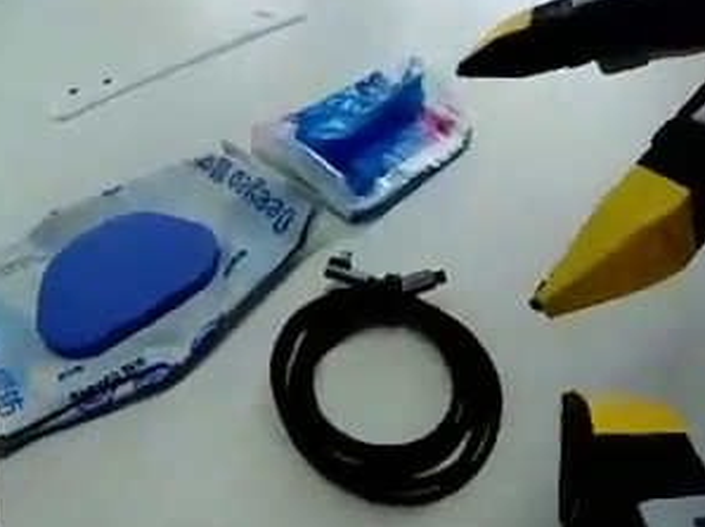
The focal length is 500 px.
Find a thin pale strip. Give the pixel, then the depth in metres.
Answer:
(178, 60), 0.423 metres

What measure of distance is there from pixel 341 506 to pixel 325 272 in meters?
0.117

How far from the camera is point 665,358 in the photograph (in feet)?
0.812

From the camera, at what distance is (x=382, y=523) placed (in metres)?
0.191

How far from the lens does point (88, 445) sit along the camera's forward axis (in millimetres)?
198

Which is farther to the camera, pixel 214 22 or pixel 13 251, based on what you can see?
pixel 214 22

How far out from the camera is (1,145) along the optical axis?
0.332 metres

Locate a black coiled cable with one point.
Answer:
[386, 395]

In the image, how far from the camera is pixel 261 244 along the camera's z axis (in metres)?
0.272

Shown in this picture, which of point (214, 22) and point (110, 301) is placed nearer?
point (110, 301)

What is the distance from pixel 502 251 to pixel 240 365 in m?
0.164

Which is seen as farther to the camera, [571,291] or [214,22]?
[214,22]

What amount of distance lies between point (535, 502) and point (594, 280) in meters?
0.132

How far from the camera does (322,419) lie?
0.213m

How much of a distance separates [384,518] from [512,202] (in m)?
0.214

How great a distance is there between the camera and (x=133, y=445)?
20.2cm

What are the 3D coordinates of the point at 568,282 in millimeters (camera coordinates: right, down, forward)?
(56, 6, 121)

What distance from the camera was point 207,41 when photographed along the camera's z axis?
45.3 centimetres

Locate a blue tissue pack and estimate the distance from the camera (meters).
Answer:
(367,124), 0.326 meters

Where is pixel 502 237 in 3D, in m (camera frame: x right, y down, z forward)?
(0.093, -0.014, 0.300)
